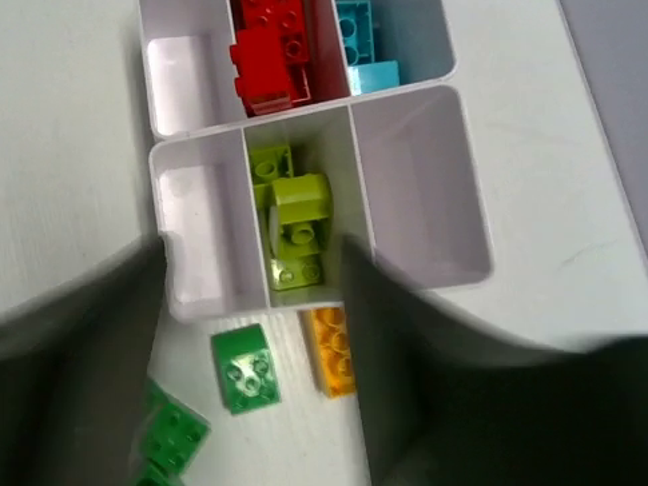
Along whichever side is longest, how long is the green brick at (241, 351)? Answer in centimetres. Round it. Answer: roughly 5 centimetres
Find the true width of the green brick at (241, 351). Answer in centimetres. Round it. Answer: roughly 3 centimetres
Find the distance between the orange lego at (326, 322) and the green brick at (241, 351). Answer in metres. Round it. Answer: roughly 0.06 metres
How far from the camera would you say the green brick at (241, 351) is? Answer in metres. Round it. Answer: roughly 0.32 metres
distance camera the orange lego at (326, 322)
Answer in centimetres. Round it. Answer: roughly 33 centimetres
